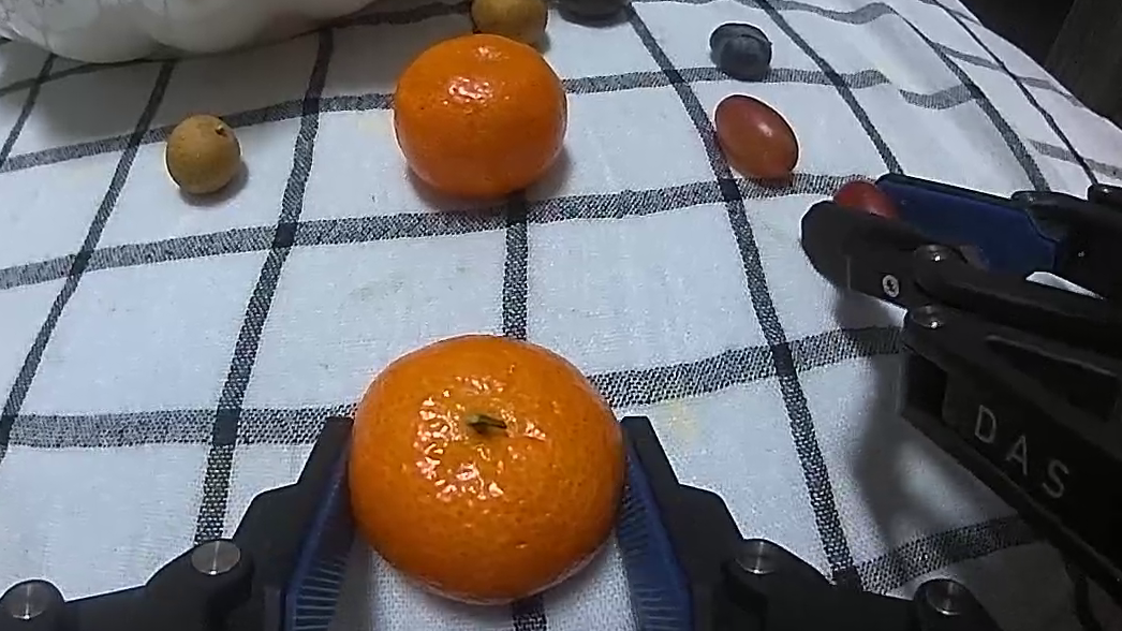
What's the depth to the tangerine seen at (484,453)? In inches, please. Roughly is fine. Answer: 4 in
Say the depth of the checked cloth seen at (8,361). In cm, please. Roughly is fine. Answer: 14 cm
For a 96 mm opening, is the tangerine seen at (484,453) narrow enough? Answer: Yes
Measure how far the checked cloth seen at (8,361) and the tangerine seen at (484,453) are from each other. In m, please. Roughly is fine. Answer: 0.14 m
